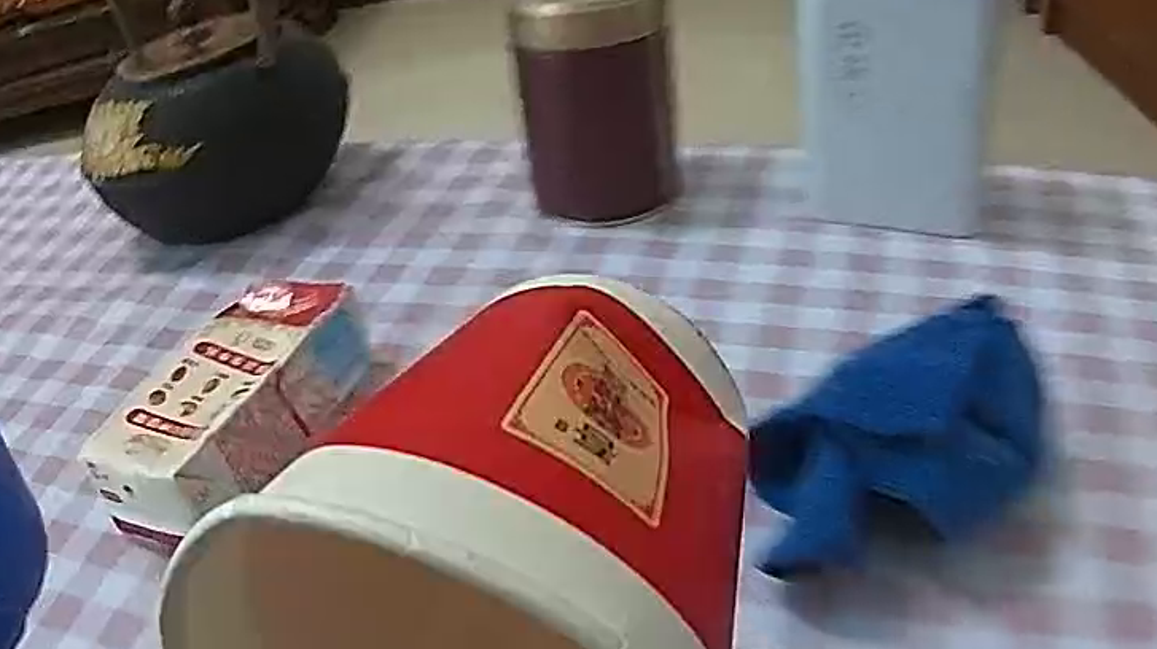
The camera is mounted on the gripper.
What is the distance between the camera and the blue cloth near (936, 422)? 9.5 in
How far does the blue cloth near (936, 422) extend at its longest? 3.2 in
